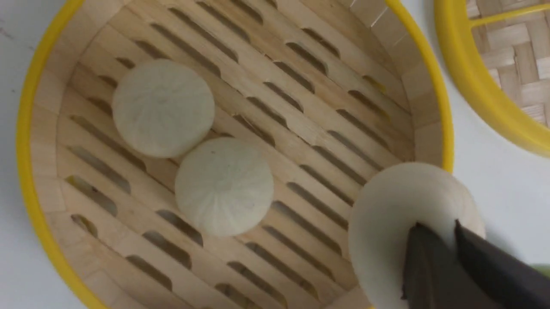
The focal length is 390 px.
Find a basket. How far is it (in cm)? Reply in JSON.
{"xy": [318, 68], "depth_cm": 24.0}
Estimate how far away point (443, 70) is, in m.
0.282
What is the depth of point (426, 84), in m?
0.218
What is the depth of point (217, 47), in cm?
22.8
